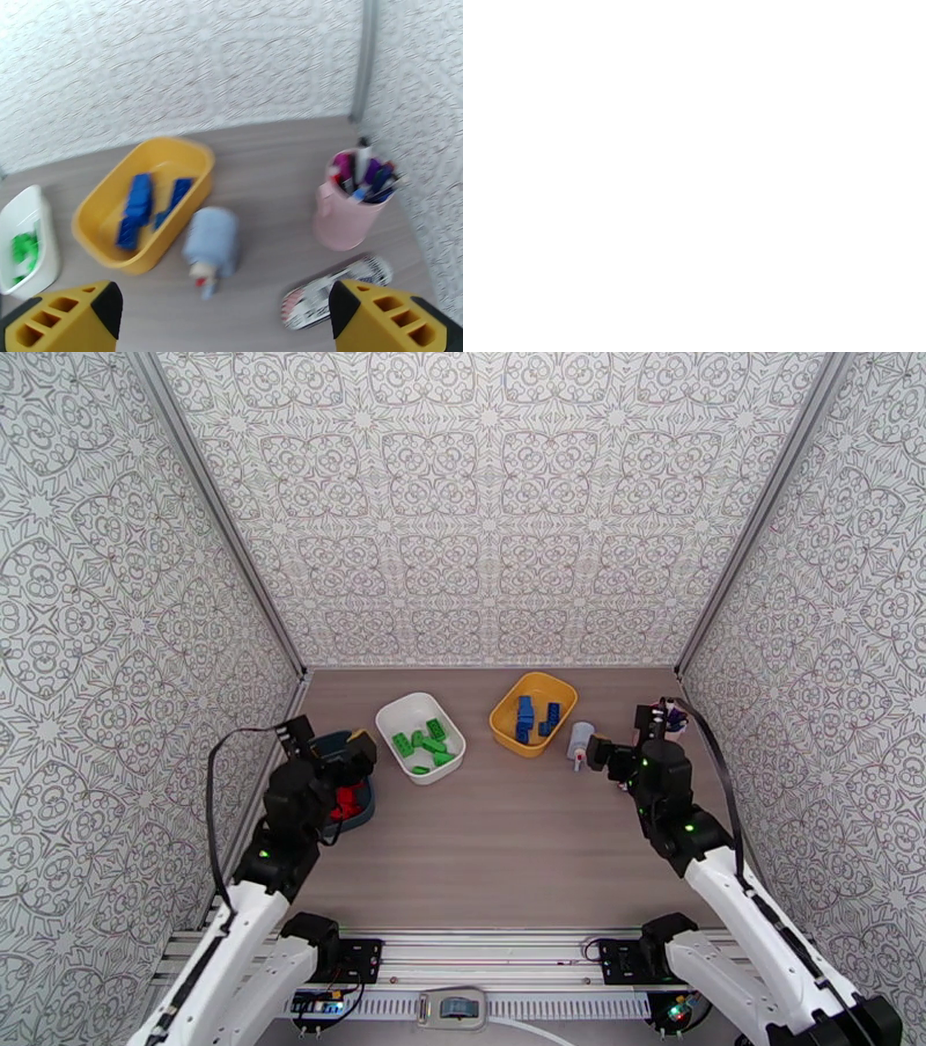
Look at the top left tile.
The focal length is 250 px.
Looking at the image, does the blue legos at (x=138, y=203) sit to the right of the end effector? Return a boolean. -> False
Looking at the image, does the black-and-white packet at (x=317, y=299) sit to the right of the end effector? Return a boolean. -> True
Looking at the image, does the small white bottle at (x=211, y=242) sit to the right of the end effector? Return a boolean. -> False
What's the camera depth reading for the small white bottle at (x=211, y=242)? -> Close to 263 mm.
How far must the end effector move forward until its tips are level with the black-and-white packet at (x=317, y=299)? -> 98 mm ahead.
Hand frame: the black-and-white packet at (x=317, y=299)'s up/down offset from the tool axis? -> Estimate: 157 mm down.
